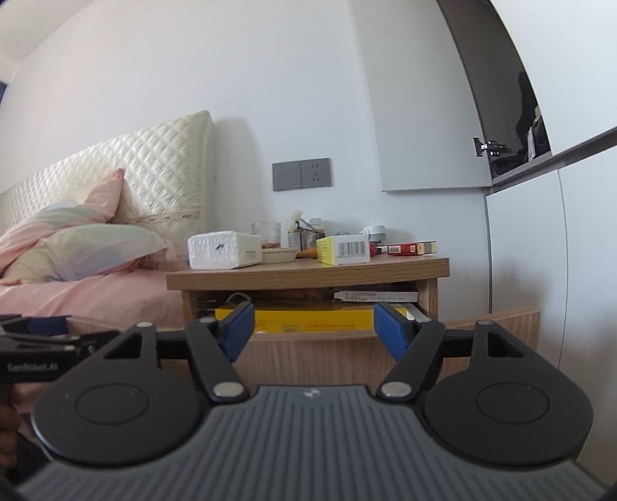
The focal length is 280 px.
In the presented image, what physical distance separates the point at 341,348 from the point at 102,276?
0.506 metres

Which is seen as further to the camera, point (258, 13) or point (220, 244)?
point (258, 13)

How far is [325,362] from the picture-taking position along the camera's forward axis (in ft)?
0.538

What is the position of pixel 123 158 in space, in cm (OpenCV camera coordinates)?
(-63.1, -26.2, 78.2)

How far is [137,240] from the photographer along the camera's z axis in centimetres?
53.9

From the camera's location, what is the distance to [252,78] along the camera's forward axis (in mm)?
870

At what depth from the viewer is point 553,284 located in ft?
1.429

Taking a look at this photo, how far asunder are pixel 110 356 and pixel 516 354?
119 millimetres

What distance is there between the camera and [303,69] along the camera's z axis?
0.851 m

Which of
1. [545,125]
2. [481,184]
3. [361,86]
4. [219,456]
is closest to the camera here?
[219,456]

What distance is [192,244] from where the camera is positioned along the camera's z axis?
440 mm

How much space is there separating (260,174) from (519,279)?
0.792 metres

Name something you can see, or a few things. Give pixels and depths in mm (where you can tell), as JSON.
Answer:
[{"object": "flat white box", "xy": [375, 296]}, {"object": "yellow carton", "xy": [340, 250], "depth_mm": 385}, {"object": "tissue box", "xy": [223, 250], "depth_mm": 434}]

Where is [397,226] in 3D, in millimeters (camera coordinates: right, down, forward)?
(244, -30, 802)

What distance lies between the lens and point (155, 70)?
3.006 feet

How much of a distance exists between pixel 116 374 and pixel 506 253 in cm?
83.3

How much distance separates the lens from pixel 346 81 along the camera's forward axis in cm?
83.2

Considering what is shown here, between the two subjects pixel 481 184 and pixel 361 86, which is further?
pixel 361 86
